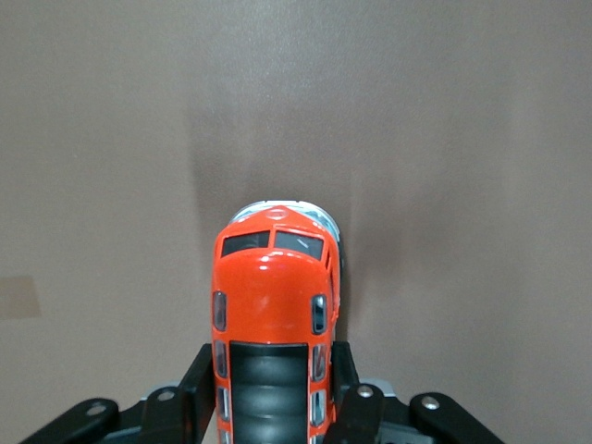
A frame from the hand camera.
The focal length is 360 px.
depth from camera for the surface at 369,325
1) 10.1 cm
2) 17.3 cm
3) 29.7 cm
2)
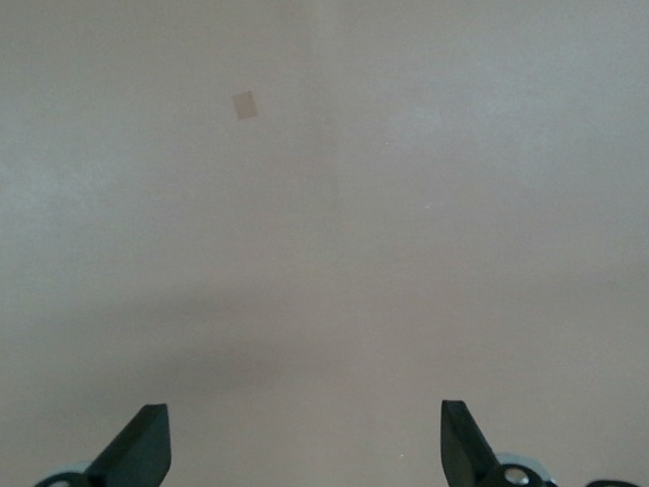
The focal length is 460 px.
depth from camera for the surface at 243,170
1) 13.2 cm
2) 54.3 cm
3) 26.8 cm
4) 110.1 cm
2)
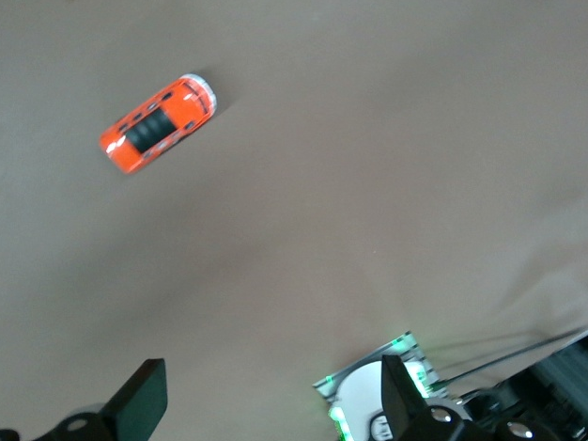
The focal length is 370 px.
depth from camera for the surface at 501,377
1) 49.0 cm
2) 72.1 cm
2)
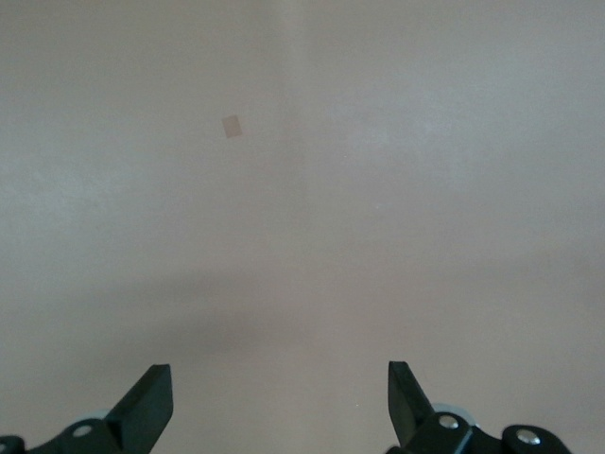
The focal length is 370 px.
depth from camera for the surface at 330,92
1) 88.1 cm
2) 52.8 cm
2)
